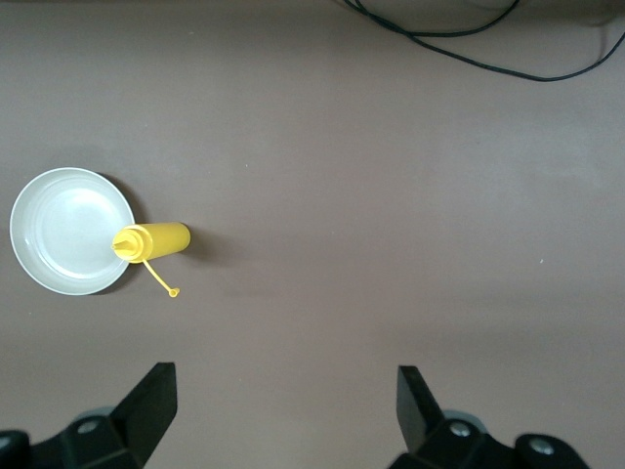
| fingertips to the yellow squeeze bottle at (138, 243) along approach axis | 11 inches |
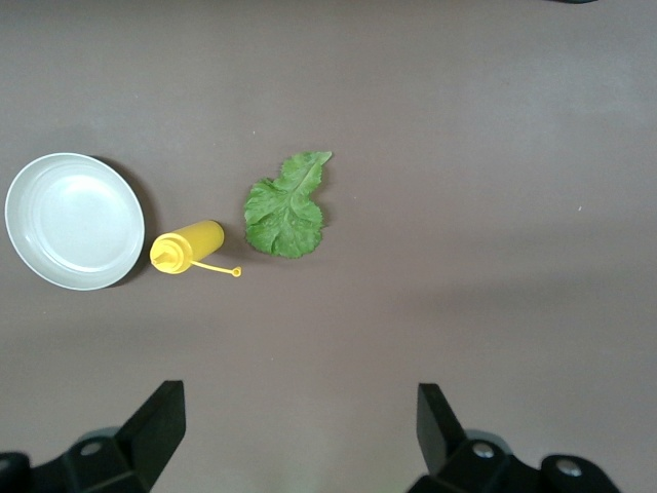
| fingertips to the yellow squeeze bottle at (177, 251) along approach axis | 11 inches |
